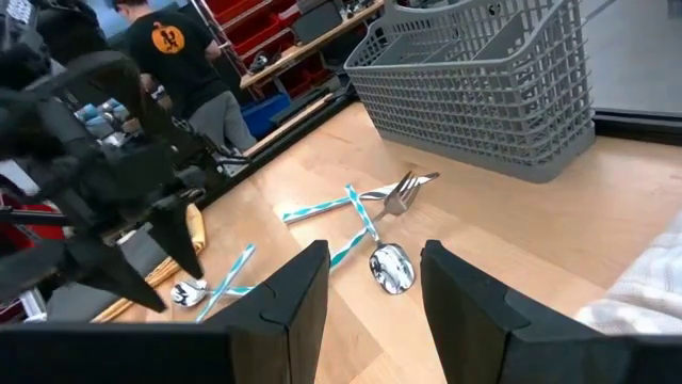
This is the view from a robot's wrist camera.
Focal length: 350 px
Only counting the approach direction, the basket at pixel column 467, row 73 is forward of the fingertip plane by 23 centimeters.
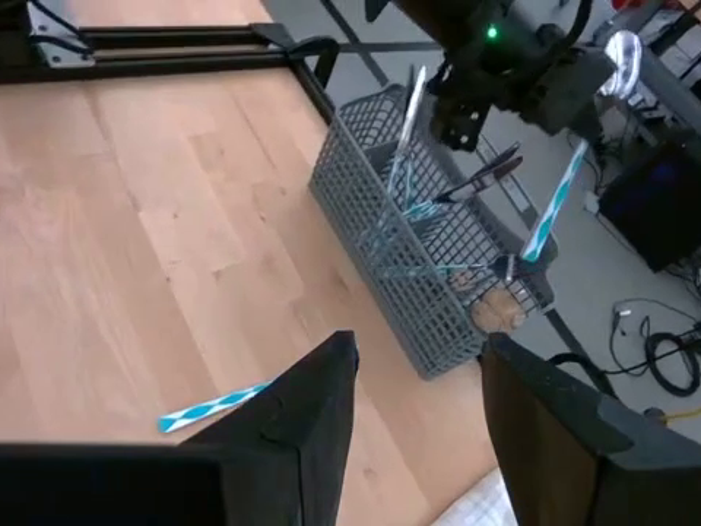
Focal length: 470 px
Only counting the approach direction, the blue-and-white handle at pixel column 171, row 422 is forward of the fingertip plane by 25 centimeters.
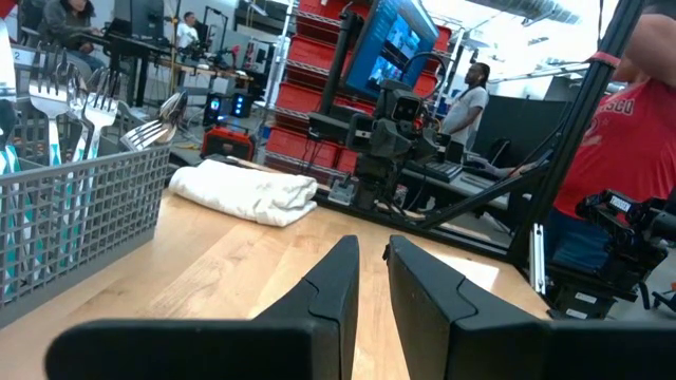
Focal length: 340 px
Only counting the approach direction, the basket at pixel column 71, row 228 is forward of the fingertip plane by 18 centimeters.
